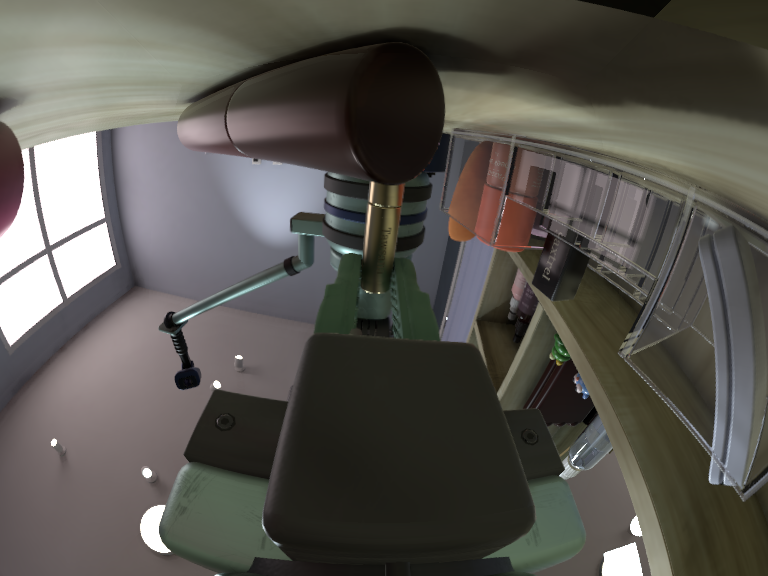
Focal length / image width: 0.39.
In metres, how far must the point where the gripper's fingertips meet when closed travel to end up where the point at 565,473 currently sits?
0.291

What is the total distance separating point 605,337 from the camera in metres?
0.222

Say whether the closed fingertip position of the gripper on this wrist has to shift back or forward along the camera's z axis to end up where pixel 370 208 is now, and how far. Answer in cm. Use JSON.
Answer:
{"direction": "back", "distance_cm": 2.8}

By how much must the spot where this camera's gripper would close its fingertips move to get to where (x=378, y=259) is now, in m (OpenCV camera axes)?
(0.001, -0.004, -0.019)

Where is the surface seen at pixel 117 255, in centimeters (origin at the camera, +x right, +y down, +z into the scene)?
(-311.4, -38.0, 250.4)

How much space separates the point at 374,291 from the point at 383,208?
45 mm

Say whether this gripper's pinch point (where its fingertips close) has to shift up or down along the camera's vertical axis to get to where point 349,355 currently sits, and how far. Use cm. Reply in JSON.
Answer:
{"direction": "down", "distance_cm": 2.1}

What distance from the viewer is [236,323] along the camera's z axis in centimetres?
263.7

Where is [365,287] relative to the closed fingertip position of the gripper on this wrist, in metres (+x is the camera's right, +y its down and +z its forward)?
(-0.006, 0.011, -0.009)

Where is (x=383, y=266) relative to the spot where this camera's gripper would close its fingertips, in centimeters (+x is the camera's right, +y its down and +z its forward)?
(0.4, 0.0, -1.6)

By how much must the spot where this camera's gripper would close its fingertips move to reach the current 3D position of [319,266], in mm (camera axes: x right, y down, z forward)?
(-541, -171, 2316)

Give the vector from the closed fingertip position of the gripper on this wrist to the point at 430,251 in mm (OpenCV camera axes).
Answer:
(368, -275, 2141)

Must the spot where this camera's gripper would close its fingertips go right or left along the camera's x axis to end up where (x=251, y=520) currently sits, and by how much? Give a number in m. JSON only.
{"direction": "left", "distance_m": 0.018}

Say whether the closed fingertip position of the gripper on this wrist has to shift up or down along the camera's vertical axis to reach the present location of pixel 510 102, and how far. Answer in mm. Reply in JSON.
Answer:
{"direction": "up", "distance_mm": 23}

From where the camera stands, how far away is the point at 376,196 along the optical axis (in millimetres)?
135

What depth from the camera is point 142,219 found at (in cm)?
244.4

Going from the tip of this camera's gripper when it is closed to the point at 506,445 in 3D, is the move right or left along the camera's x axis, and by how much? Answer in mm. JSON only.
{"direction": "right", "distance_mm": 20}

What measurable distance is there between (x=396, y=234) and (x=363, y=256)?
0.82 inches

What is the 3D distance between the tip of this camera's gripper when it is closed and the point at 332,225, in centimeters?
20.8

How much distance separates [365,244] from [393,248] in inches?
0.56
